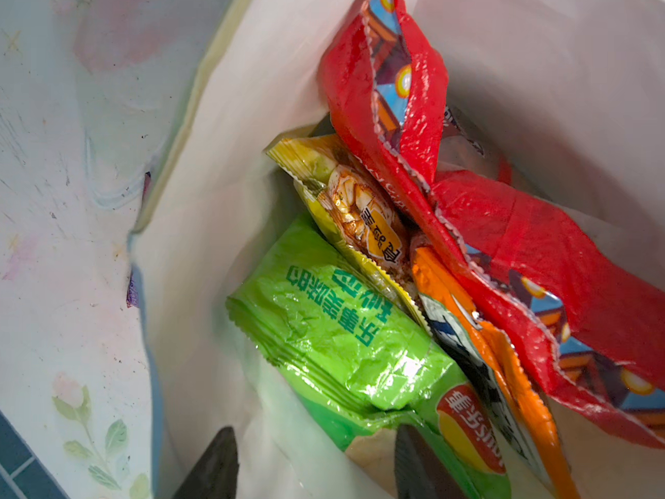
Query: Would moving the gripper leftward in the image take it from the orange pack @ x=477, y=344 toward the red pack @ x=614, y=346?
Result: No.
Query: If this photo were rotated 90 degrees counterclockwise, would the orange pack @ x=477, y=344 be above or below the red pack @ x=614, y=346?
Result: Below.
